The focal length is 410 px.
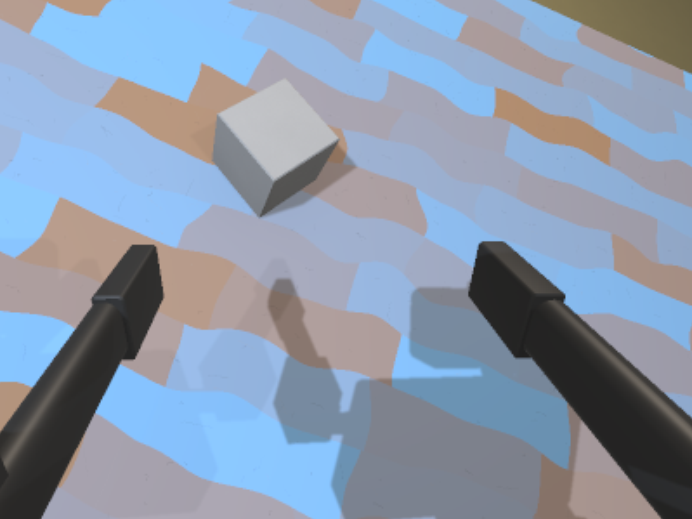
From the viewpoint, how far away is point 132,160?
0.24 m

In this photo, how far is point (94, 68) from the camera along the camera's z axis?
0.807 ft

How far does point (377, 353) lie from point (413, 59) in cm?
24.2

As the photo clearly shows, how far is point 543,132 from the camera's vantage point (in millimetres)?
371

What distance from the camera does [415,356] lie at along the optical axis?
266 millimetres

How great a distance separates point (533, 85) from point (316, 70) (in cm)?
19.8

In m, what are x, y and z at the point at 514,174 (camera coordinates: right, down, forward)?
(0.126, -0.067, 0.344)

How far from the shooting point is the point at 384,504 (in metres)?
0.23

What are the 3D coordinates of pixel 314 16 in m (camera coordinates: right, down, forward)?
(-0.026, -0.198, 0.327)

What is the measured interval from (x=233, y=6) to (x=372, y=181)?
0.580ft

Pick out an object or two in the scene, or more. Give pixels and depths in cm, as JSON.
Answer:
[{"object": "cube", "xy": [271, 146], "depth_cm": 21.8}]

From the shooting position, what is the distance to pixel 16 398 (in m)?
0.18

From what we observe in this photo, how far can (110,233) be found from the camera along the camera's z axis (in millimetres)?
220

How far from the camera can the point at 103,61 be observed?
0.819 ft

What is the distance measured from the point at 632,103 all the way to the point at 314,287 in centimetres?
36.1
